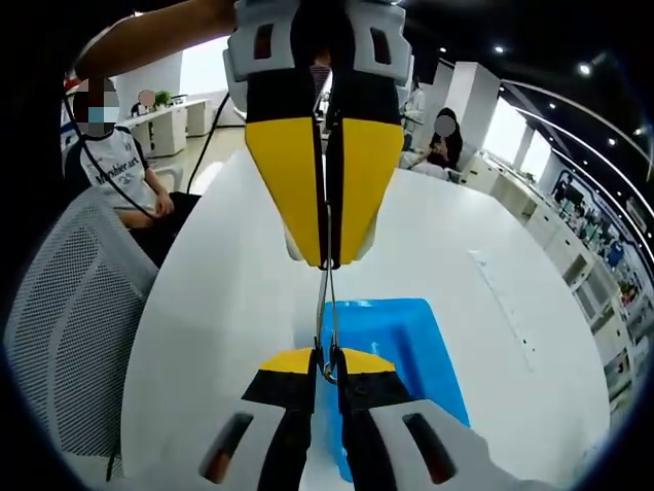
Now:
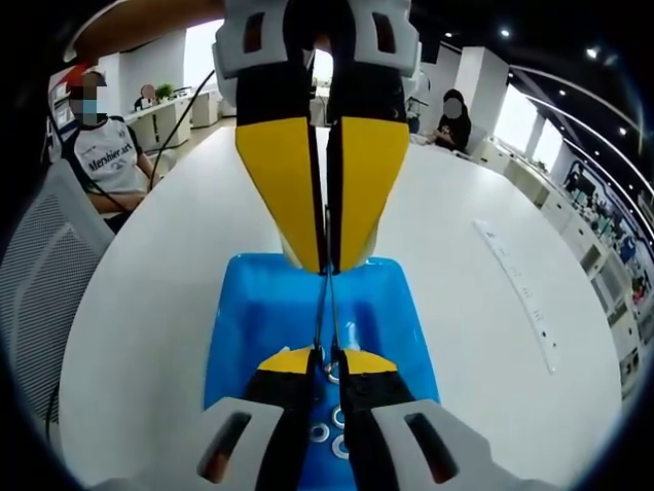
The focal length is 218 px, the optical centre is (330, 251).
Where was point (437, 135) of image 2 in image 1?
[429, 151]
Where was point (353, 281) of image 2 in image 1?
[396, 312]
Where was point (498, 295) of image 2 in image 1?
[488, 313]
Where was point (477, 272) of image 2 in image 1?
[472, 295]
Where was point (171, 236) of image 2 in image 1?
[227, 272]
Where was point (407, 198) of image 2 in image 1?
[417, 234]
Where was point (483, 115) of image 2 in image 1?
[474, 129]
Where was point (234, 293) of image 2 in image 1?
[325, 328]
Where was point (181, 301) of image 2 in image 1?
[259, 333]
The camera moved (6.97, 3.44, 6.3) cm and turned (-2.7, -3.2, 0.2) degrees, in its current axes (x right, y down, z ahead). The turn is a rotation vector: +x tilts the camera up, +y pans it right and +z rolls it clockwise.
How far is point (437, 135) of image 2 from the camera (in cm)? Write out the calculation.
Same point in image 1: (429, 151)
Lens distortion: too large to triangulate
Depth by eye: about 172.1 cm
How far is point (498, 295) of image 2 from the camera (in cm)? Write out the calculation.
Same point in image 1: (488, 313)
Lens distortion: too large to triangulate
Depth by eye: about 21.6 cm
